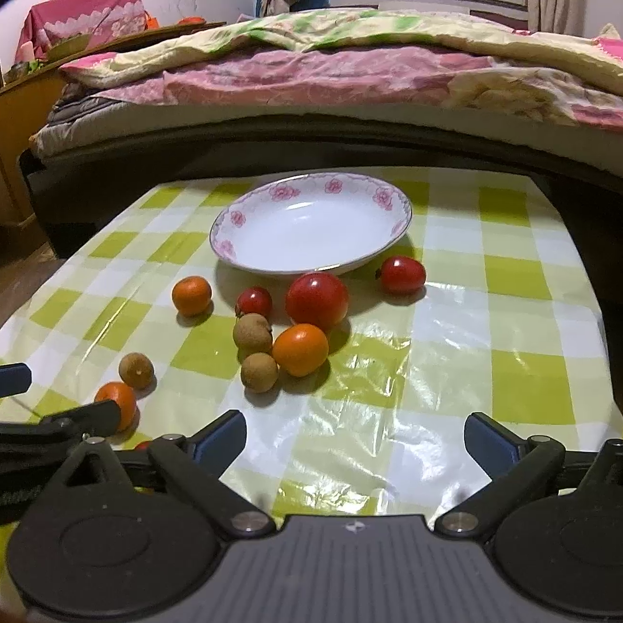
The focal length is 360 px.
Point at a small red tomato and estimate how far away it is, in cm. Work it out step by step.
Position in the image: (403, 275)
Opposite edges: (376, 275), (425, 275)
Apparent span = 425 - 376 = 49 px
Real span: about 3.7 cm
Depth = focal length * real span / apparent span = 360 * 3.7 / 49 = 27.2 cm
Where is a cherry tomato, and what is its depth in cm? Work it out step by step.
Position in the image: (318, 297)
Opposite edges: (287, 291), (347, 307)
Apparent span = sqrt((347 - 287)^2 + (307 - 291)^2) = 62 px
Real span: about 4.1 cm
Depth = focal length * real span / apparent span = 360 * 4.1 / 62 = 23.8 cm
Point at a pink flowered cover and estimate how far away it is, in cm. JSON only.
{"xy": [417, 74], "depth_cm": 30.0}
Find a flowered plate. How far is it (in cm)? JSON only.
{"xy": [313, 221], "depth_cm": 33.9}
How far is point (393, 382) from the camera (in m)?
0.219
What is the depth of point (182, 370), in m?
0.232
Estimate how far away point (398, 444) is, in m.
0.190
